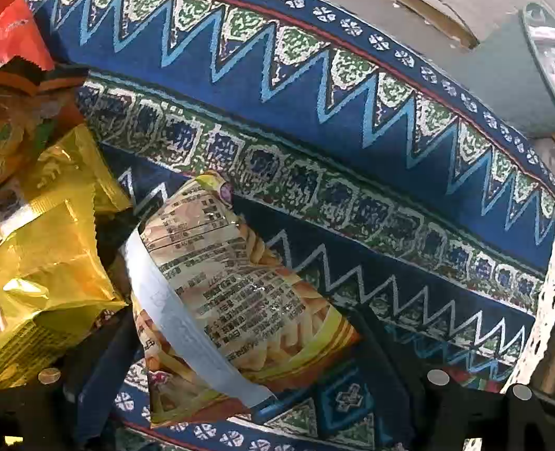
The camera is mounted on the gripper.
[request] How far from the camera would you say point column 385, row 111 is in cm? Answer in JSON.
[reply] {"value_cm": 12.9}
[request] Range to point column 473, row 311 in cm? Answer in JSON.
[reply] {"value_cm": 13.9}
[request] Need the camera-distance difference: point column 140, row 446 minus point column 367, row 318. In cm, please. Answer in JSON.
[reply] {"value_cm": 2.4}
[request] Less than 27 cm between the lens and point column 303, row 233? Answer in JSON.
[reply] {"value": true}
